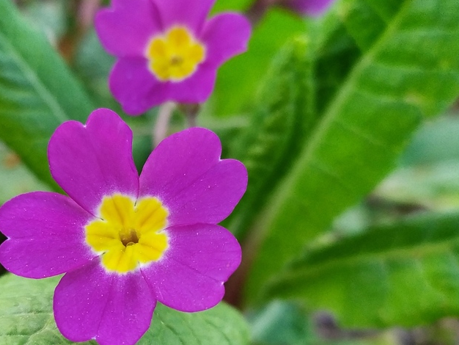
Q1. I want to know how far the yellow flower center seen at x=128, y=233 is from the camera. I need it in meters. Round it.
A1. ~0.13 m

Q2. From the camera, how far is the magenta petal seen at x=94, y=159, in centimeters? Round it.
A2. ~12 cm

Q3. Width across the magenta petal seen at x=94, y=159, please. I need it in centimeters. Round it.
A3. ~1 cm

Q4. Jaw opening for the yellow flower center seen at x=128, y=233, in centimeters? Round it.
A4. ~1 cm

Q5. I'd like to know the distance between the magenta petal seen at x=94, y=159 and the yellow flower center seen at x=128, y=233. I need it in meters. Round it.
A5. ~0.01 m

